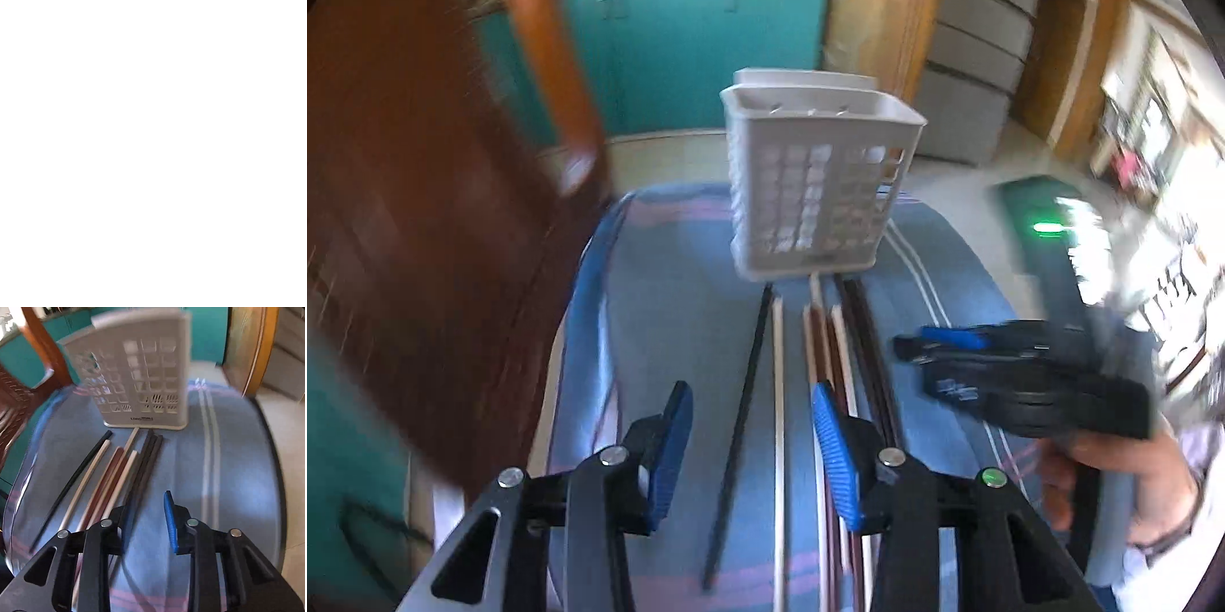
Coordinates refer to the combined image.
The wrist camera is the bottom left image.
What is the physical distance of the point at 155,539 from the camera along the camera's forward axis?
124 millimetres

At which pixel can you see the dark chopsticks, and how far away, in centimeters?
[144,466], 16.7 centimeters

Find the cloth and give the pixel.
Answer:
(198, 471)

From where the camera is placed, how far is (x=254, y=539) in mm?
107

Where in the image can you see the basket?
[137, 377]

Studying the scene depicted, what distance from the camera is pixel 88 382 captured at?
128mm

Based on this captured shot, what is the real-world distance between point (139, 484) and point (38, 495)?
160mm

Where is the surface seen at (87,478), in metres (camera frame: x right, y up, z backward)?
(-0.082, -0.024, -0.168)

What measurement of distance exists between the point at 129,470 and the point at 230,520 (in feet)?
0.41

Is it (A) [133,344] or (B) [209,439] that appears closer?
(A) [133,344]

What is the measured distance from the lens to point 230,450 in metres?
0.17

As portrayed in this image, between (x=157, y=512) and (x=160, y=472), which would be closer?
(x=157, y=512)

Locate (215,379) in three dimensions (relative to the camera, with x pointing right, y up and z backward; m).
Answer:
(0.526, 0.661, -0.984)

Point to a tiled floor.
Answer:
(303, 447)

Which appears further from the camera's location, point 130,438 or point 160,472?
point 130,438

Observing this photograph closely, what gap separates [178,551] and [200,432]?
0.512ft

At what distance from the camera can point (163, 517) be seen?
13.5cm

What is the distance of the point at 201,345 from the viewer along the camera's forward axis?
96.8 centimetres

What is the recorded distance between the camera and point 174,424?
7.26 inches

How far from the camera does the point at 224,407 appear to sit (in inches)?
8.03

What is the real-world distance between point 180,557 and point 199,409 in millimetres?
198
